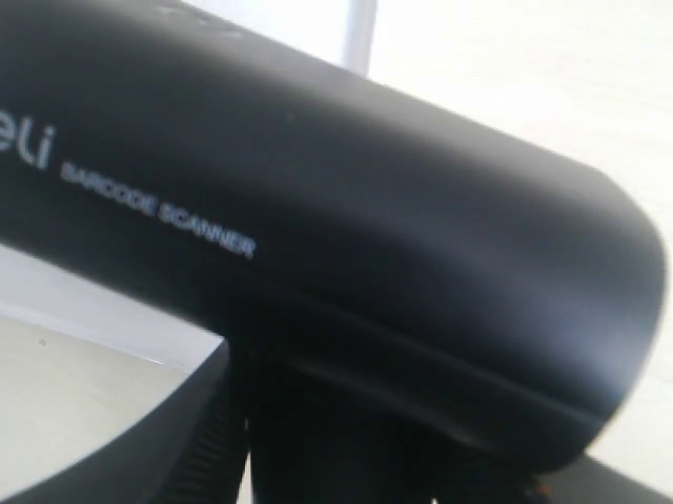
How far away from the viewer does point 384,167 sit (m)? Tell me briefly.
About 0.061 metres.

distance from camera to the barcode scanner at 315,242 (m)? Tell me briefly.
The barcode scanner at 315,242 sits about 0.059 metres away.

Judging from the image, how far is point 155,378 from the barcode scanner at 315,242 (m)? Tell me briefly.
Best guess: 0.224 metres.

